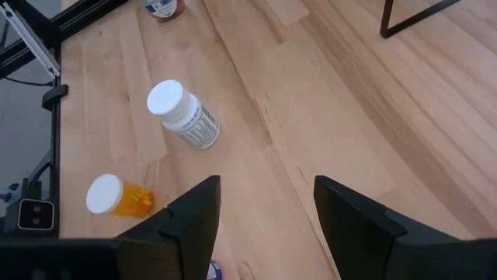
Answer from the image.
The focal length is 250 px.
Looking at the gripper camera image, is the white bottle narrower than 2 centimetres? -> no
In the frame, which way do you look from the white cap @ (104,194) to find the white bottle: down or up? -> up
